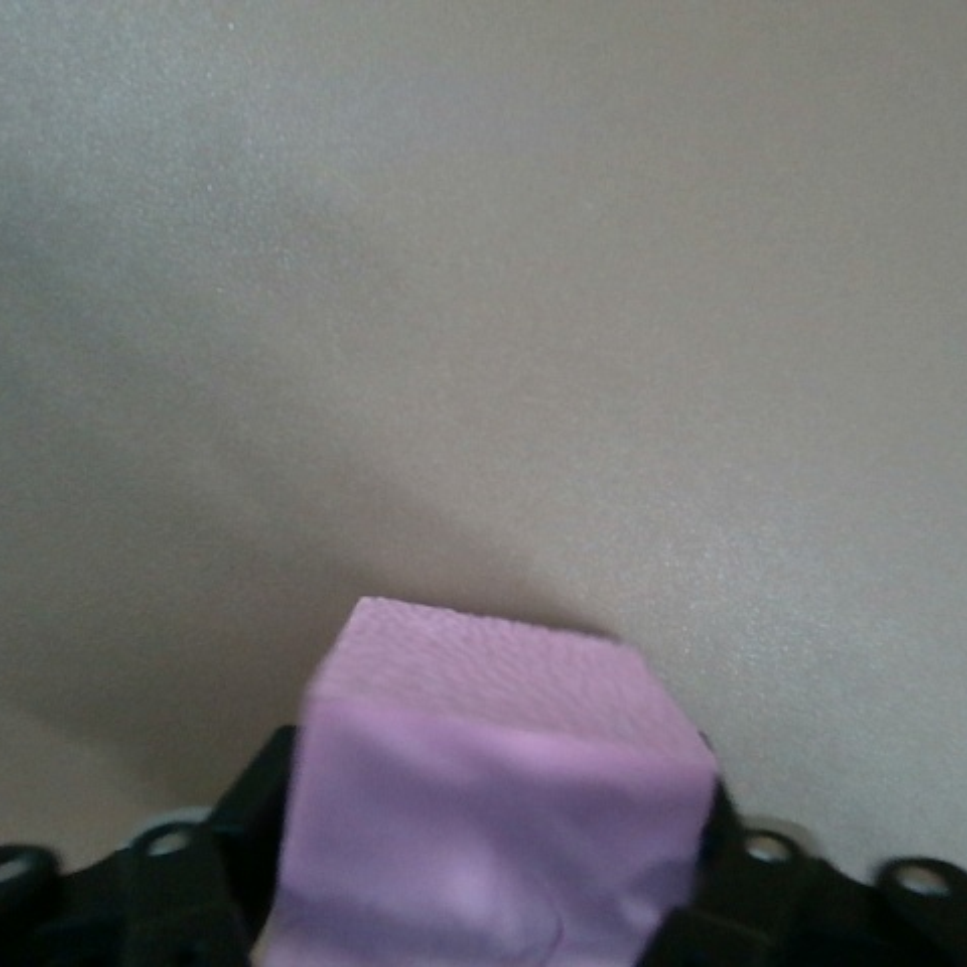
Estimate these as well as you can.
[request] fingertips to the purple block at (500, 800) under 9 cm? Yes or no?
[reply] Yes
